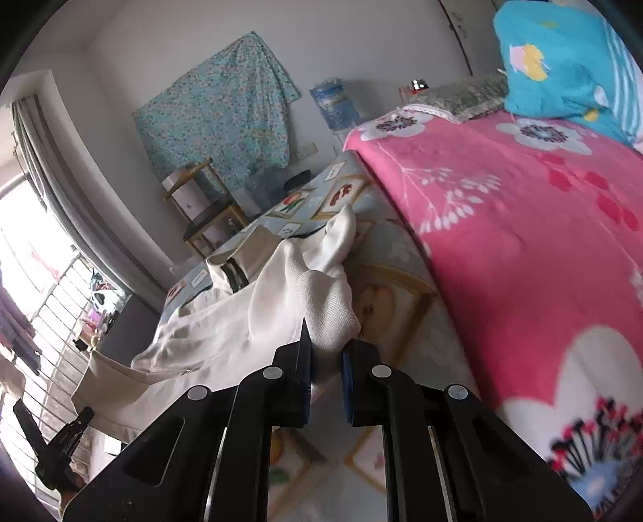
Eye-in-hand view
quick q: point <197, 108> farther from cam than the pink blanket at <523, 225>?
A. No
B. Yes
B. Yes
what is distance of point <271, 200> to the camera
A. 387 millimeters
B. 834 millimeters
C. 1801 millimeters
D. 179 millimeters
C. 1801 millimeters
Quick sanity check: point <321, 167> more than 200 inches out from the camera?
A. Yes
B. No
B. No
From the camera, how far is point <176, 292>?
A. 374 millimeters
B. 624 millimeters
B. 624 millimeters
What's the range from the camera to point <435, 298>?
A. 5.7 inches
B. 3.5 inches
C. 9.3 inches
C. 9.3 inches
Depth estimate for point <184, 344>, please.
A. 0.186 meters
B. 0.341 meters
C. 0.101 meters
B. 0.341 meters
